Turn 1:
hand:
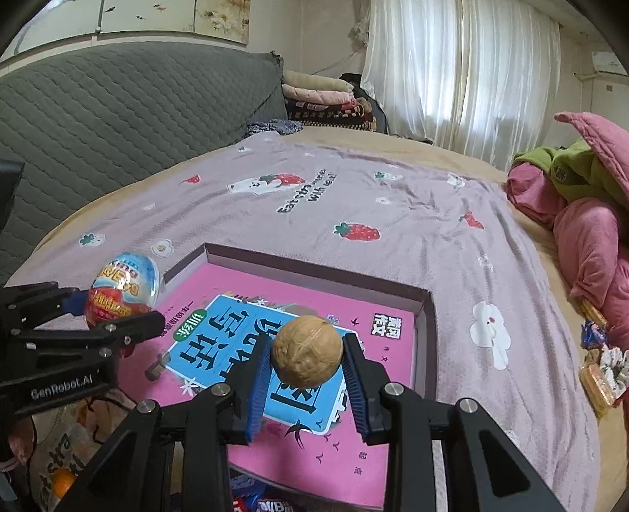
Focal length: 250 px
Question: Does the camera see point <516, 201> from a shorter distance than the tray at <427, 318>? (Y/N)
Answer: N

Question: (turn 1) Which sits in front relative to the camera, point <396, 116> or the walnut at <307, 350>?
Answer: The walnut at <307, 350>

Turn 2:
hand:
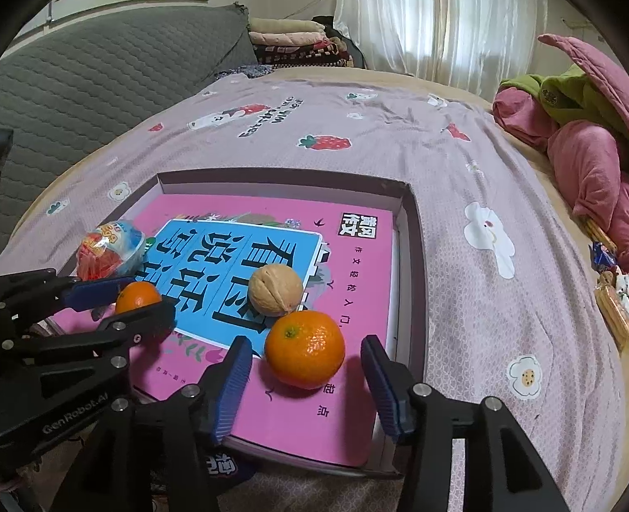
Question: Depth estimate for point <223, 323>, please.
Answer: 15.0 centimeters

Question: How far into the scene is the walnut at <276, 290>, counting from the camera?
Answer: 13.6 centimeters

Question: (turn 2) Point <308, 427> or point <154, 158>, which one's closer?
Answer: Point <308, 427>

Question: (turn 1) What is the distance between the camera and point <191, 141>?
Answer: 89.1 centimeters

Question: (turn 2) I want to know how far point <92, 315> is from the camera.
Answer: 14.9 centimeters

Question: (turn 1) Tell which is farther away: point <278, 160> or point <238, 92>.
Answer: Point <238, 92>

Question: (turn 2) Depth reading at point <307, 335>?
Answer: 10.8 centimeters

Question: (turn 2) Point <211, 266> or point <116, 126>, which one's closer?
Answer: Point <211, 266>

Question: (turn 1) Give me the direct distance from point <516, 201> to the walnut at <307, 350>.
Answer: 88.0 centimeters

